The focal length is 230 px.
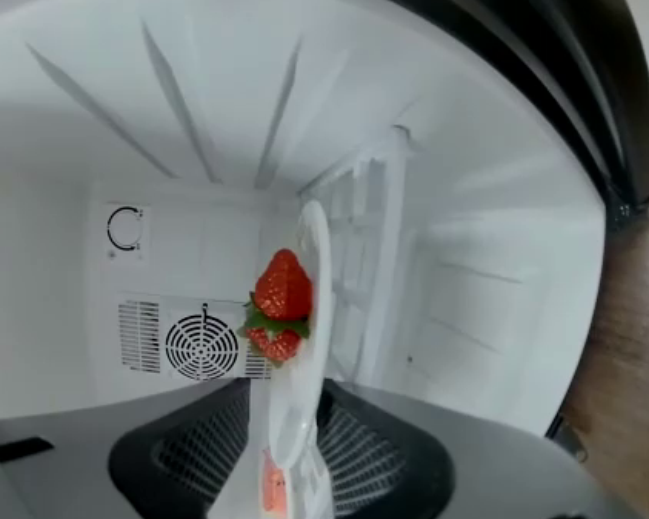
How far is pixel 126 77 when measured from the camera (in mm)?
48

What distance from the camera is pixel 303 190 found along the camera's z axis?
212 mm

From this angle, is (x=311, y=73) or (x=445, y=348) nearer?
(x=311, y=73)

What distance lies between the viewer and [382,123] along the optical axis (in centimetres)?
8.8

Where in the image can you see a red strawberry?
(280, 291)

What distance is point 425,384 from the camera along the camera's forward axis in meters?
0.255

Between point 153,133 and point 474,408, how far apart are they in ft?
1.078

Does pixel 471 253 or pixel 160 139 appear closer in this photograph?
pixel 160 139

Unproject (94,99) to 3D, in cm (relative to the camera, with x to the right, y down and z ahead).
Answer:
(-8.4, -6.4, 5.2)

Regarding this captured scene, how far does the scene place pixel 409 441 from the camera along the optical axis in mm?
58

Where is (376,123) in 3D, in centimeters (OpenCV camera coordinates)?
(2.2, -5.5, 8.9)

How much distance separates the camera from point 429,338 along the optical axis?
0.265 meters

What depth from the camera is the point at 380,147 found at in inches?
3.90

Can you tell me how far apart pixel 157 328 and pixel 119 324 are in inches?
1.87

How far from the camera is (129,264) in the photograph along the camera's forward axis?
19.5cm

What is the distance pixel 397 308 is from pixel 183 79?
1.066 ft

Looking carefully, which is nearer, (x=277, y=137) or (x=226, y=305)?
(x=277, y=137)

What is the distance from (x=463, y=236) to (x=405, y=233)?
8.1 cm

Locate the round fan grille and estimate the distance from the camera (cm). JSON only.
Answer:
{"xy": [199, 341], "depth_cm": 22.7}

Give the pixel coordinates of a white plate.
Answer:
(294, 393)
